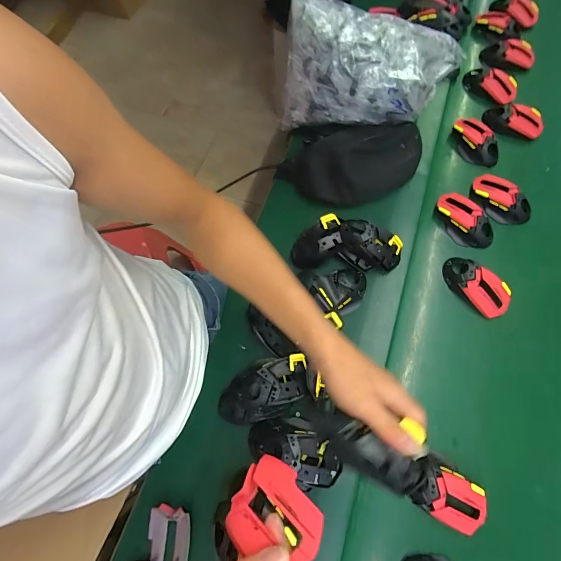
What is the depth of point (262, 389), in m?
0.51
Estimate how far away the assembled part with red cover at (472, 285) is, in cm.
60.2
